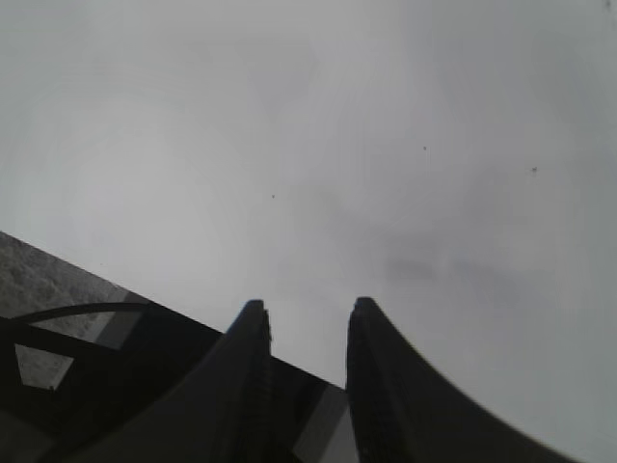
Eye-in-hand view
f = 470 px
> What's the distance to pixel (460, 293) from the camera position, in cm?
~19.7cm
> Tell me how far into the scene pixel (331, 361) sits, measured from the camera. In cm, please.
~23.1cm
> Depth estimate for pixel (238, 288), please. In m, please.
~0.232m
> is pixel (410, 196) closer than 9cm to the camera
no
